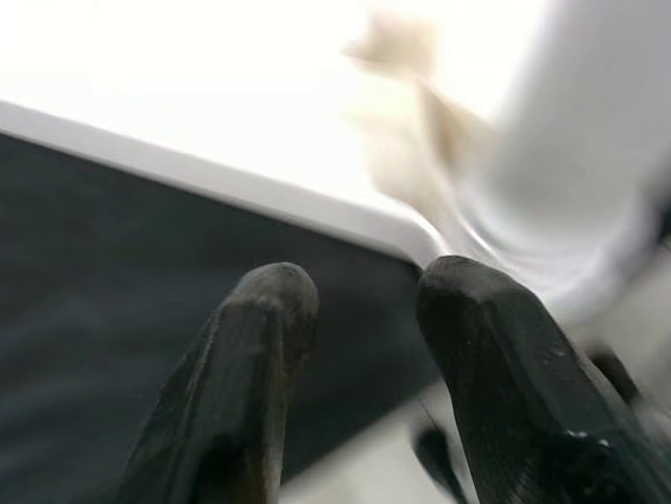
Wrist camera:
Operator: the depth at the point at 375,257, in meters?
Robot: 0.181 metres
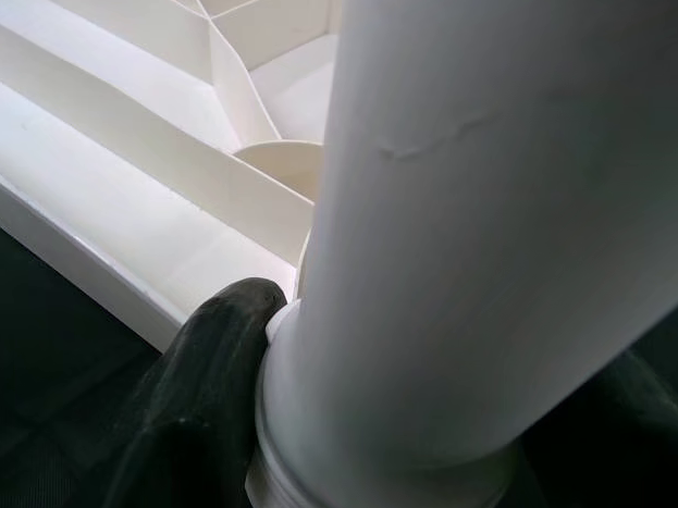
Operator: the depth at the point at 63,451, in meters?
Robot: 0.130 metres
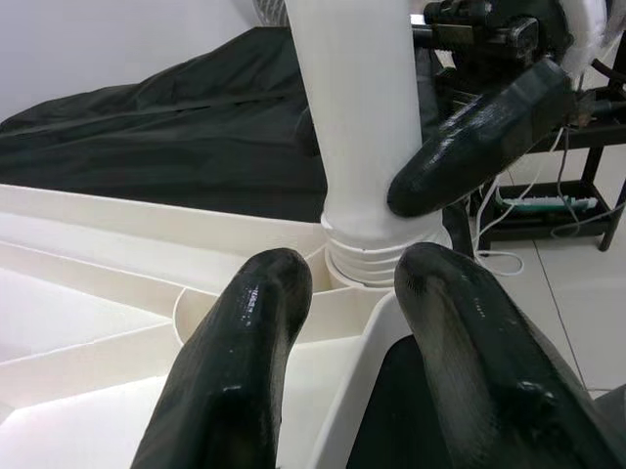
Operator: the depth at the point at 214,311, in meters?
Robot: 0.071 metres
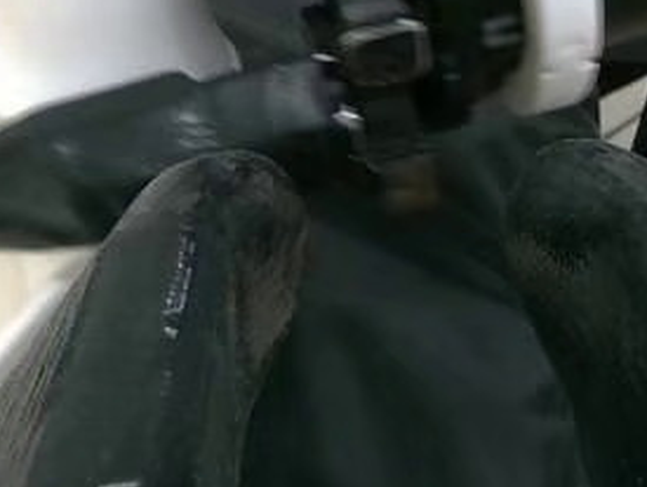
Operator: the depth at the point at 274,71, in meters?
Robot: 0.144 metres
